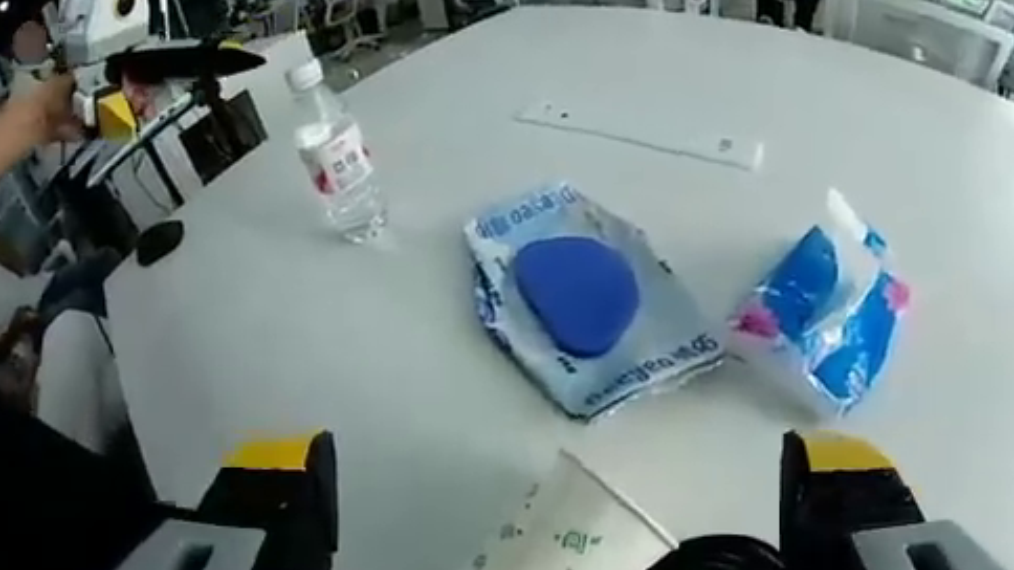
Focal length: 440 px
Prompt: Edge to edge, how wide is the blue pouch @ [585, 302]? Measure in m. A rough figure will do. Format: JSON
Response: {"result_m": 0.08}

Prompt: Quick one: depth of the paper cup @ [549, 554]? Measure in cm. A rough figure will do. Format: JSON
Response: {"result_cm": 14}

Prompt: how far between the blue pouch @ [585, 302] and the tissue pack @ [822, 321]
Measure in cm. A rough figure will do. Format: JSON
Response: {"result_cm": 16}

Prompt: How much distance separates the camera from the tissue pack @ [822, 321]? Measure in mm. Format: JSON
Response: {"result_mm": 215}

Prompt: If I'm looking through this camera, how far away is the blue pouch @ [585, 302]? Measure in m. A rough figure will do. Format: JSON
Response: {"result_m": 0.30}

